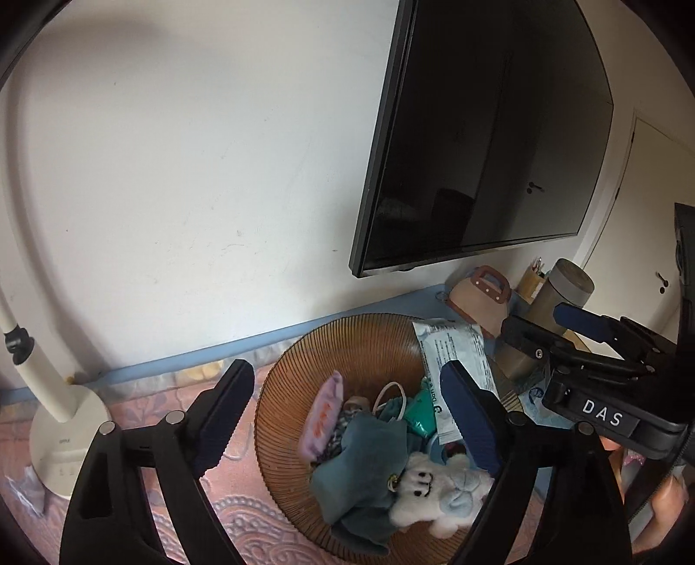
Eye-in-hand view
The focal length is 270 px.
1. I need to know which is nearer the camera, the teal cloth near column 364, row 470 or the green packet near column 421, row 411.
teal cloth
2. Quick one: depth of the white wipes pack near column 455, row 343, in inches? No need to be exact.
10
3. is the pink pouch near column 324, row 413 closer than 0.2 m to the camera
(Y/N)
N
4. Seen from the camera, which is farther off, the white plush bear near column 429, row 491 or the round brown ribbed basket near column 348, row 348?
round brown ribbed basket
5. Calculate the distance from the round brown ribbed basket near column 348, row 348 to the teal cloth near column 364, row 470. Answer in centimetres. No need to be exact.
14
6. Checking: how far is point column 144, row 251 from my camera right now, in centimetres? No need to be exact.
21
